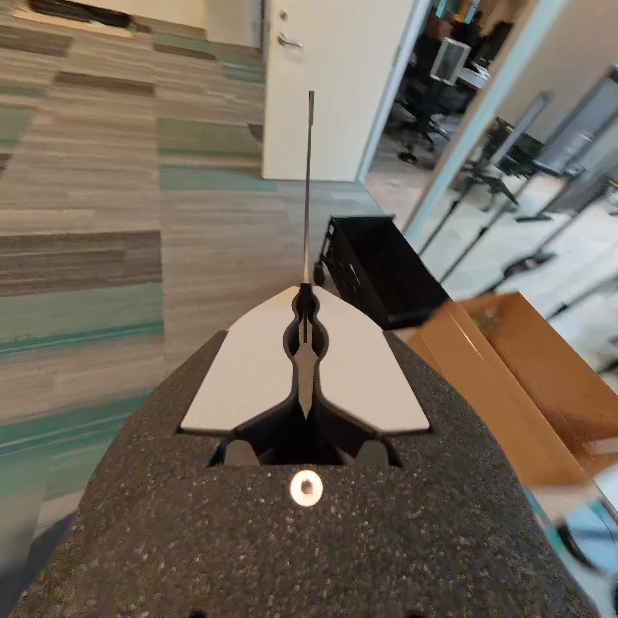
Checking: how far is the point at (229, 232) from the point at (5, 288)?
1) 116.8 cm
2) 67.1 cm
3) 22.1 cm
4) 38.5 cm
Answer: 1)
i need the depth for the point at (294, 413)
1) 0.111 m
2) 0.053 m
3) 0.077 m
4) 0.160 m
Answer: 3)
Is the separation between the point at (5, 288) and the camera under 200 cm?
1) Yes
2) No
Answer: 1)
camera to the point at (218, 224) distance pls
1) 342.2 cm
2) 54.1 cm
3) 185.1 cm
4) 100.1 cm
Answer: 3)
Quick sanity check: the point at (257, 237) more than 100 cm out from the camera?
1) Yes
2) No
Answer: 1)
